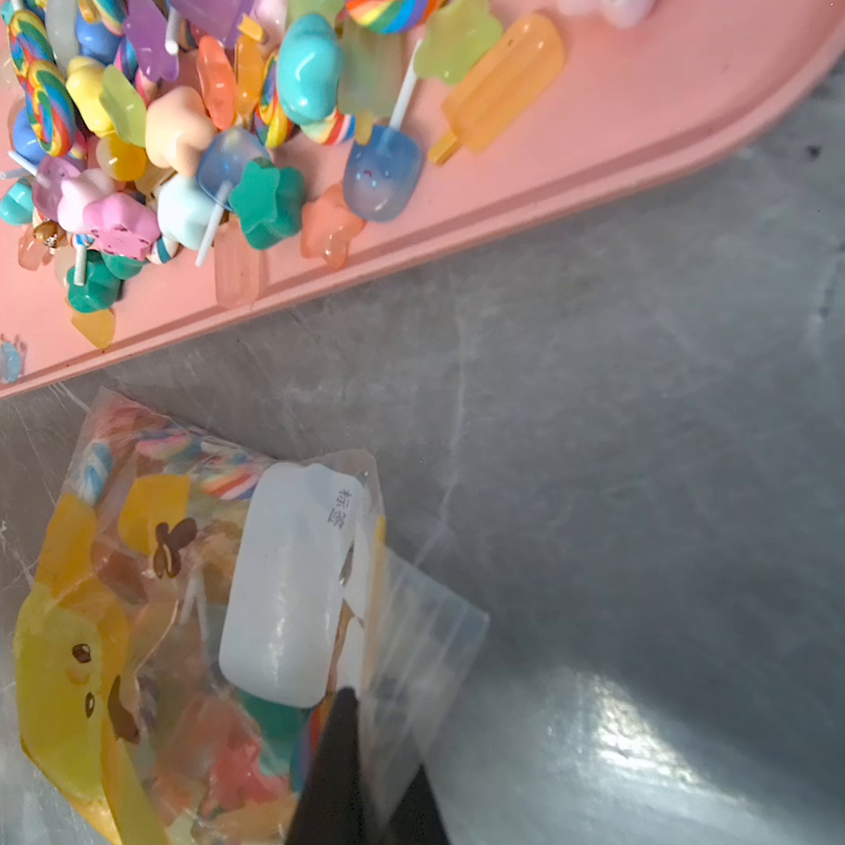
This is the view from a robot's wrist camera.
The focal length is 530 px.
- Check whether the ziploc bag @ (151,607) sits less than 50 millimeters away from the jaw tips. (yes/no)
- No.
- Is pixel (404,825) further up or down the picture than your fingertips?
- Down.
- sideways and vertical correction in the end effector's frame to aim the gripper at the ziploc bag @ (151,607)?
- 64 millimeters to the left, then 29 millimeters down.
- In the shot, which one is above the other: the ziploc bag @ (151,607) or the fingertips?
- The ziploc bag @ (151,607).
